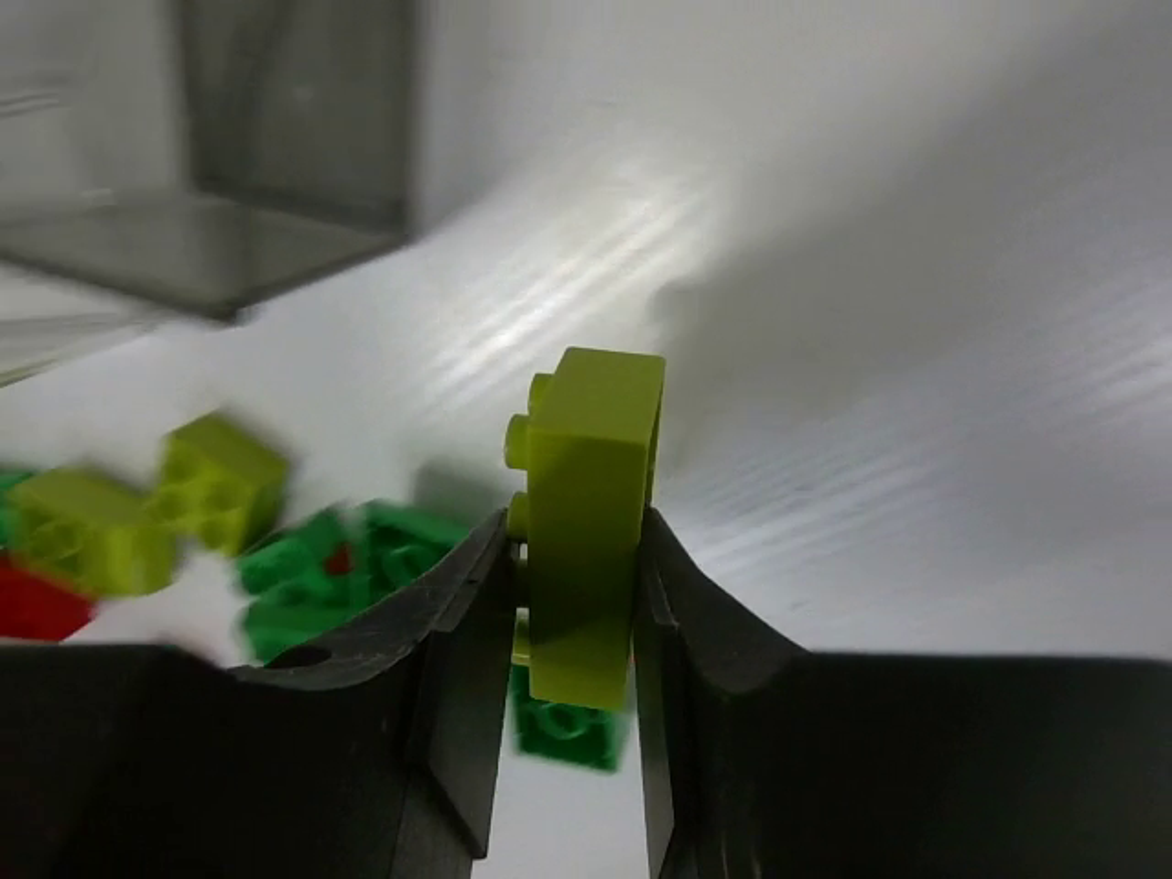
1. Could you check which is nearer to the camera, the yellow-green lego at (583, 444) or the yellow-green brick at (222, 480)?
yellow-green lego
